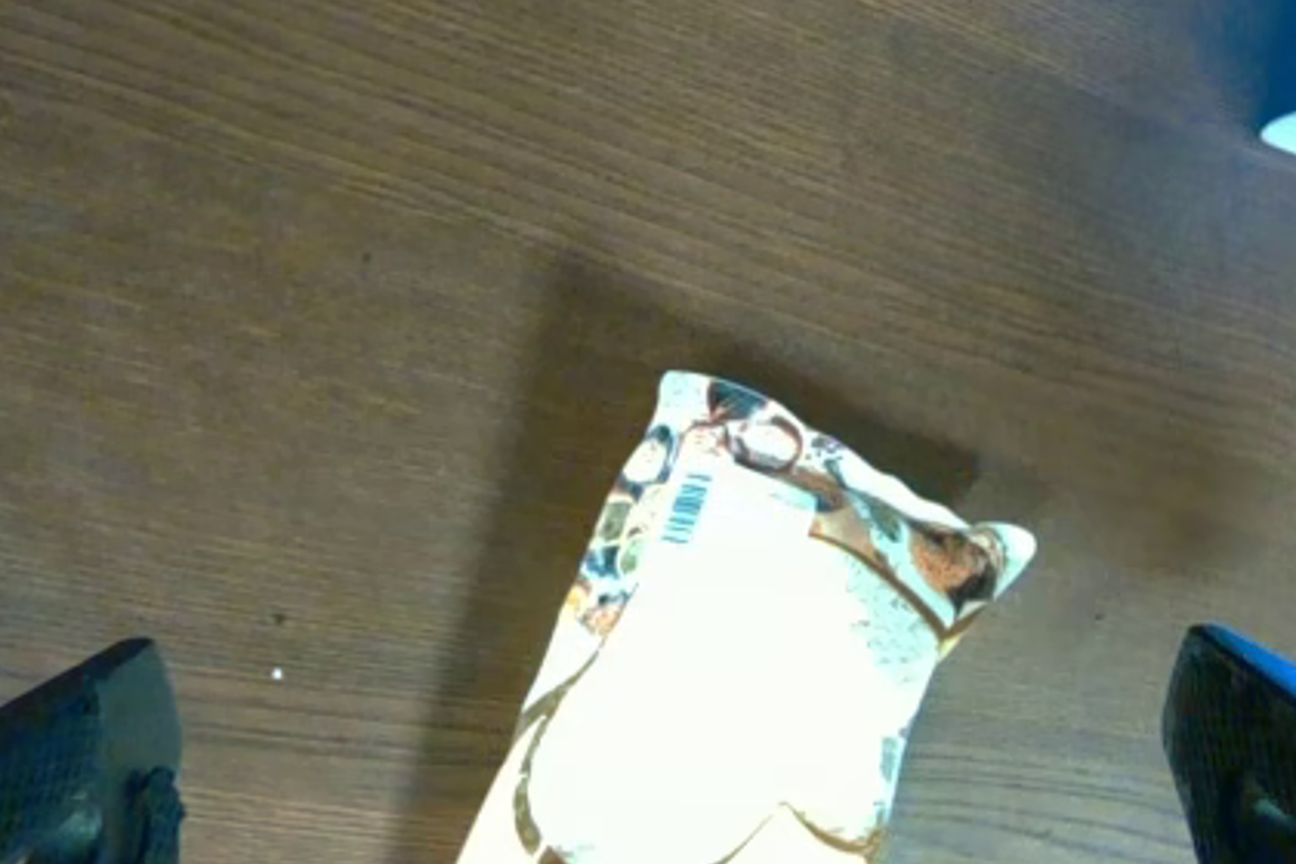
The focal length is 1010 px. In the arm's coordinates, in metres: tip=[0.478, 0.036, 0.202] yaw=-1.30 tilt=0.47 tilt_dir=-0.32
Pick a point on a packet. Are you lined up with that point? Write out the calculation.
Packet: at (782, 584)
Spot straight below the gripper: (481, 396)
Gap right in the image ≈ 0.088 m
Gap up in the image ≈ -0.058 m
Image right, in the arm's axes = (cos(yaw), sin(yaw)) = (cos(-1.30), sin(-1.30)) = (0.267, -0.964)
Image up, in the arm's axes = (-sin(yaw), cos(yaw)) = (0.964, 0.267)
Move = gap right · image right + gap up · image up = 0.088 · (0.267, -0.964) + (-0.058) · (0.964, 0.267) = (-0.032, -0.100) m
Goal = tip + move = (0.478, 0.036) + (-0.032, -0.100) = (0.446, -0.064) m
Length of the move = √((-0.032)² + (-0.100)²) = 0.105 m
Lined up (within 0.02 m)? 0.105 ≥ 0.02, so no
